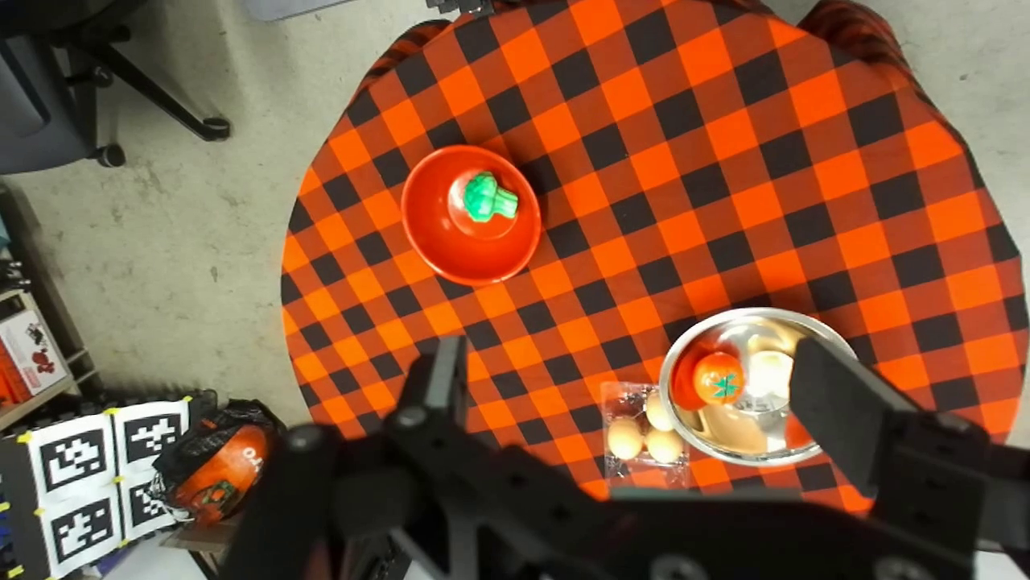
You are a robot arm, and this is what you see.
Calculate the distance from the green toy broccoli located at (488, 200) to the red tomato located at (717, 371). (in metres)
0.313 m
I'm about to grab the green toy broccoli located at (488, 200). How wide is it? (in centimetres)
5.3 cm
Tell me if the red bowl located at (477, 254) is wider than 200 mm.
No
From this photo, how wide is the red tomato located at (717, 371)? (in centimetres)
5.5 cm
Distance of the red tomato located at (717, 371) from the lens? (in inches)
25.6 in
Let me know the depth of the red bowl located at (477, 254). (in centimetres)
70.8 cm
